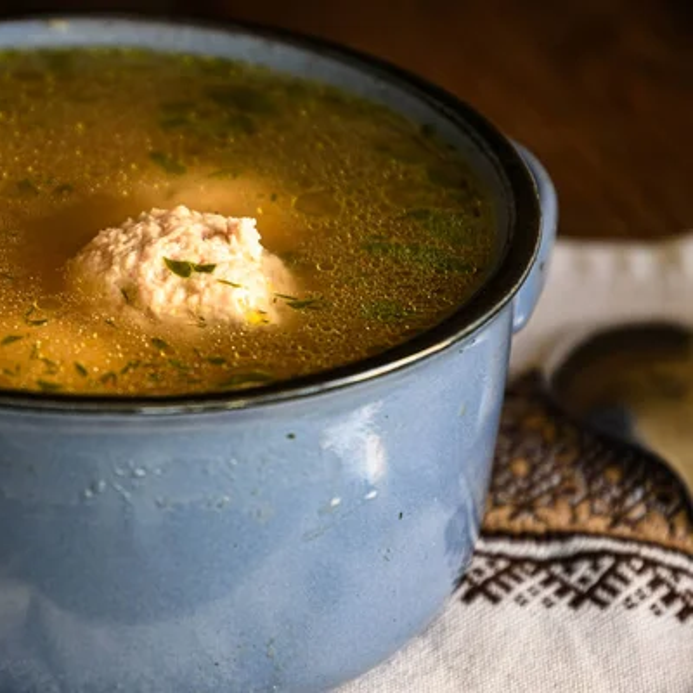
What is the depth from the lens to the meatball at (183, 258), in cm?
39.9
